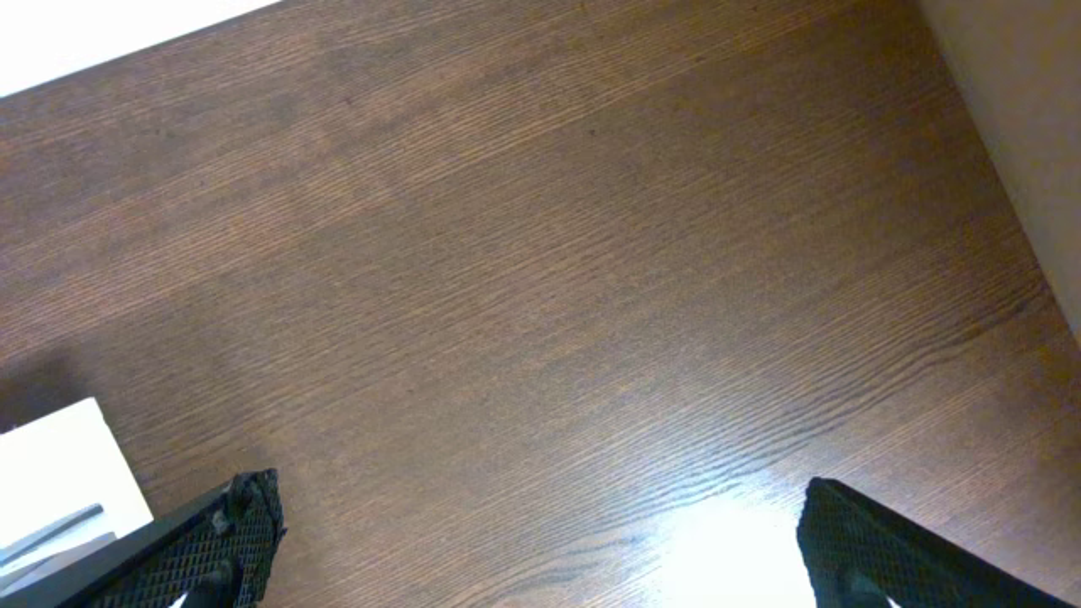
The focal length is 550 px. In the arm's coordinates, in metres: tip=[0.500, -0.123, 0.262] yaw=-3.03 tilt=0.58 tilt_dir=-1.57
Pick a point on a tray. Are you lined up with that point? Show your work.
Tray: pixel (51, 465)
Where the gripper would land: (507, 415)
Offset right in the image ≈ -0.257 m
Offset up in the image ≈ -0.029 m
Image right, in the arm's axes = (cos(yaw), sin(yaw)) = (cos(-3.03), sin(-3.03)) = (-0.994, -0.111)
Image up, in the arm's axes = (-sin(yaw), cos(yaw)) = (0.111, -0.994)
Move = offset right * image right + offset up * image up = -0.257 * (-0.994, -0.111) + (-0.029) * (0.111, -0.994) = (0.252, 0.057) m
Goal = tip + move = (0.500, -0.123) + (0.252, 0.057) = (0.752, -0.066) m
Length of the move = sqrt(0.252^2 + 0.057^2) = 0.258 m
Lined up (within 0.02 m)? 0.258 >= 0.02, so no
